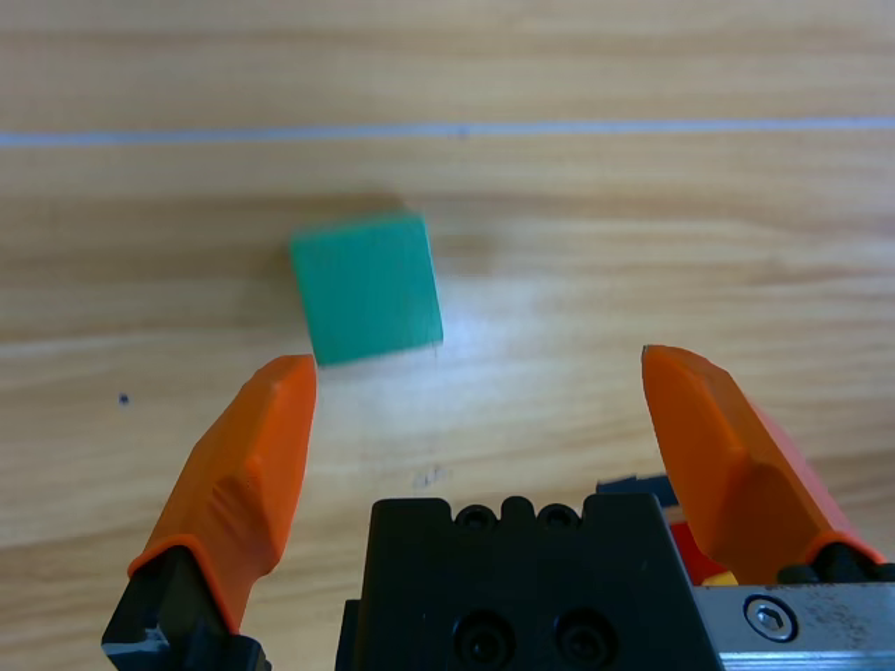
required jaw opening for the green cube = 4 centimetres
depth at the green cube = 16 centimetres
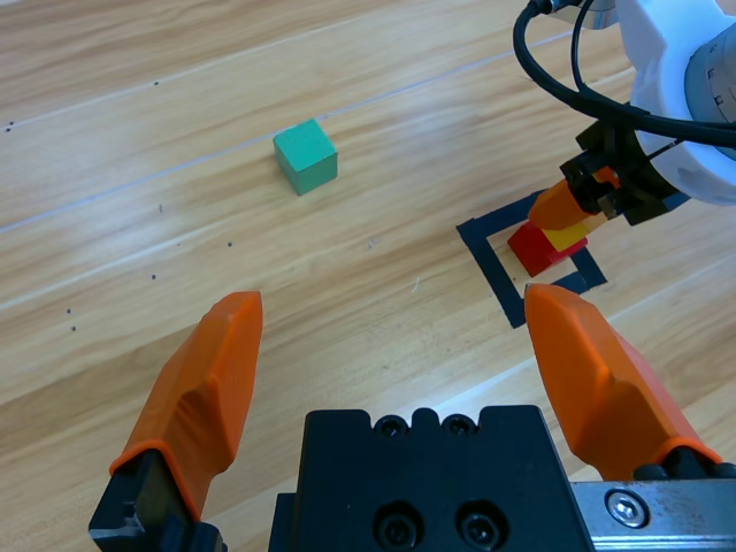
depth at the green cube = 37 centimetres
